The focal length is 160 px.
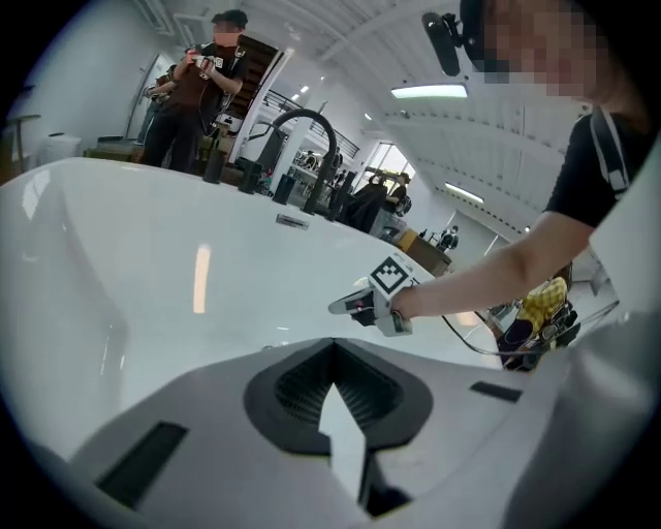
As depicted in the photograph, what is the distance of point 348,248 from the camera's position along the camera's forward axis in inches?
23.90

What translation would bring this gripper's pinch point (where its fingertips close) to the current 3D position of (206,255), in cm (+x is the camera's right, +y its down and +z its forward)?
(-33.2, -6.7, 23.1)

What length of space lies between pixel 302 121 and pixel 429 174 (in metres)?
3.746

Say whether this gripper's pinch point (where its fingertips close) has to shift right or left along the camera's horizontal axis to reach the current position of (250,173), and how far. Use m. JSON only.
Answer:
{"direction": "left", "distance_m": 0.212}

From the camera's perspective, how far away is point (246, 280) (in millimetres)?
441

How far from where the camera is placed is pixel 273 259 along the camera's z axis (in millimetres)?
462

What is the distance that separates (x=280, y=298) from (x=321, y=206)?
1326 millimetres

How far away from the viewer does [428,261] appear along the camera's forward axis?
1748mm

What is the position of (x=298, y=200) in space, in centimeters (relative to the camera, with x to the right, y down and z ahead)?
(-62.0, -116.7, 288.0)

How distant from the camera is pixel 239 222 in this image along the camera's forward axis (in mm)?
359

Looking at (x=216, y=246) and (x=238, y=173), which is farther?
(x=238, y=173)

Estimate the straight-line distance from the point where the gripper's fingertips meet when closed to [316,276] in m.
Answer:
0.482

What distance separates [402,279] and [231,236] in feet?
1.372

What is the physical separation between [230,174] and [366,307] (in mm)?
2835

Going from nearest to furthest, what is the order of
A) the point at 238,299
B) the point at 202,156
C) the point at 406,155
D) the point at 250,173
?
the point at 250,173 → the point at 238,299 → the point at 202,156 → the point at 406,155

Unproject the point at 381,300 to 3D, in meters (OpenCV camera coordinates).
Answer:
(0.101, 0.079, 0.297)

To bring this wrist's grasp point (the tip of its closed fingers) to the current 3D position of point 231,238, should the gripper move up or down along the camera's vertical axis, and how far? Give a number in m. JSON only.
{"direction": "up", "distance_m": 0.113}

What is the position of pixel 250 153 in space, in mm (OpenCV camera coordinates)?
(-1476, -1977, 2335)

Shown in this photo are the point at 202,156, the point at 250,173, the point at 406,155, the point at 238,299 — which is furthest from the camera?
the point at 406,155

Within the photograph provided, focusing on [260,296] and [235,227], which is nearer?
[235,227]

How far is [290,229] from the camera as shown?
44.8 centimetres

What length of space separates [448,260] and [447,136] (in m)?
2.360

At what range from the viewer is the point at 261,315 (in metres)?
0.526

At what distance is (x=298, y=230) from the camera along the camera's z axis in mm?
464

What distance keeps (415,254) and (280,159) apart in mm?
2673

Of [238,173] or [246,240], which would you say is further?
[238,173]

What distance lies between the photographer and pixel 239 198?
334 mm
